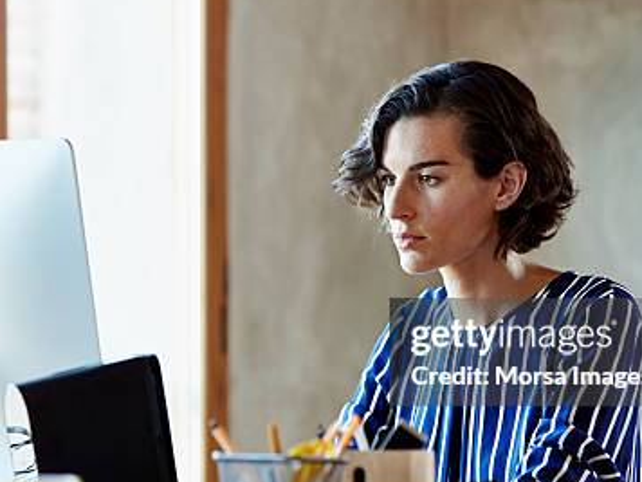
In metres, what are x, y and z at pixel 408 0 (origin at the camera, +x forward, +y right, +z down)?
(4.15, 0.21, -0.56)

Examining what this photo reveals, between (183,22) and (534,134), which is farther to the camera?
(183,22)

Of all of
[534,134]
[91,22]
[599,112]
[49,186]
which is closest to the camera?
[49,186]

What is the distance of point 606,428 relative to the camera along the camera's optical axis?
6.97 feet

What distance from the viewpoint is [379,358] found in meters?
2.43

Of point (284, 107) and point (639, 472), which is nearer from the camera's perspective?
point (639, 472)

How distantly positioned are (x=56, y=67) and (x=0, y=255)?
131cm

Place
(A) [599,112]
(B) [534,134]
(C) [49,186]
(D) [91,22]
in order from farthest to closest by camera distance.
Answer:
(A) [599,112] > (D) [91,22] > (B) [534,134] > (C) [49,186]

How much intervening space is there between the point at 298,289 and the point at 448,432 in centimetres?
161

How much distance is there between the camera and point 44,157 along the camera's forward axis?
6.48ft

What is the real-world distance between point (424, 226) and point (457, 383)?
8.4 inches

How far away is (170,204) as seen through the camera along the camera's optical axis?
11.8 ft

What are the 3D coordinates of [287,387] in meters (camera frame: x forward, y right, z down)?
(3.83, -0.07, 0.32)

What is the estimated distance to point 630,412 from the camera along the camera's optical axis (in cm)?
217

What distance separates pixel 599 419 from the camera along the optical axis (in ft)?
6.96

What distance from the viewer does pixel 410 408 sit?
2.33 m

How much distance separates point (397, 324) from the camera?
2.48m

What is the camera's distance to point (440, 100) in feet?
7.79

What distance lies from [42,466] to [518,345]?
77 centimetres

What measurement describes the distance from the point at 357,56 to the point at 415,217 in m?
1.71

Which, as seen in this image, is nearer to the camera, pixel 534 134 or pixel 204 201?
pixel 534 134

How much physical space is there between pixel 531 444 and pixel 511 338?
21 centimetres

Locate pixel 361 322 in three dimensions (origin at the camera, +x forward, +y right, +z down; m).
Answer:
(4.05, 0.09, 0.19)
